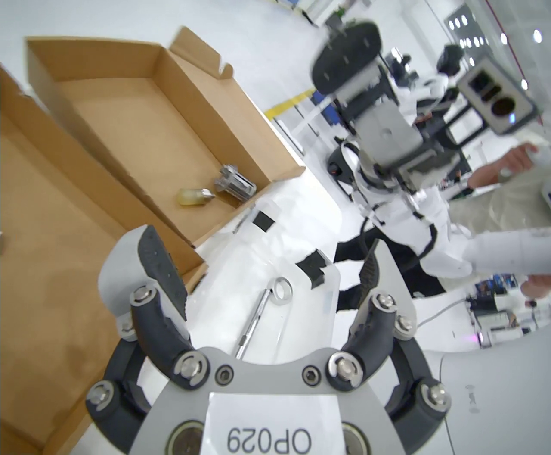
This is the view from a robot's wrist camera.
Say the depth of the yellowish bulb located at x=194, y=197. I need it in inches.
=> 12.5
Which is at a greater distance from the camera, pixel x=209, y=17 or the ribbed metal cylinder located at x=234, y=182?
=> pixel x=209, y=17
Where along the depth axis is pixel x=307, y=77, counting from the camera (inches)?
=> 135.1
